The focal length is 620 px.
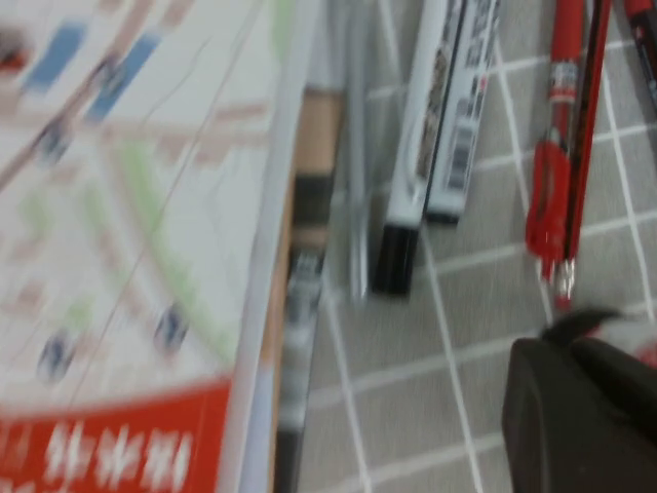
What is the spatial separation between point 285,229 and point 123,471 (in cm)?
10.7

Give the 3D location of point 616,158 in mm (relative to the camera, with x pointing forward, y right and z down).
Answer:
(281, 132, -43)

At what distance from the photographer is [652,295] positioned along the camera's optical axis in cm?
28.2

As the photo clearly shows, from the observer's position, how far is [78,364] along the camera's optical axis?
21.9cm

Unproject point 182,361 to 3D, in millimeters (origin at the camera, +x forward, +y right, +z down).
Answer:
(223, -50, 38)

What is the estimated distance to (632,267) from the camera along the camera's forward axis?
0.28m

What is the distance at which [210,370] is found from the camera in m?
0.22

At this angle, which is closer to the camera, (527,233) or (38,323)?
(38,323)

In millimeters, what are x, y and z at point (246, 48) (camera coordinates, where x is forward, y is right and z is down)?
(228, -27, -75)

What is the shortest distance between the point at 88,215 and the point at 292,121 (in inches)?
3.27

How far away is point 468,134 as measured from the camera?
0.26 meters

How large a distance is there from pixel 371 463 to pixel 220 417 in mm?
77

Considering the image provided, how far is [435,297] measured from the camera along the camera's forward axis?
0.27 m

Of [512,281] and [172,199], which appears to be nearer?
[172,199]

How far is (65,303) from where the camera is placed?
219 millimetres

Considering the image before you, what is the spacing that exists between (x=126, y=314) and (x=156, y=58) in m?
0.09

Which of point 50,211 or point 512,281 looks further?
point 512,281

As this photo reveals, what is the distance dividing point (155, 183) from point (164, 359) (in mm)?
63

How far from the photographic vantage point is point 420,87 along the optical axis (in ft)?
0.85

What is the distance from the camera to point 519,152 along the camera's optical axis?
276 millimetres

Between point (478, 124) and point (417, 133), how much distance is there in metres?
0.03
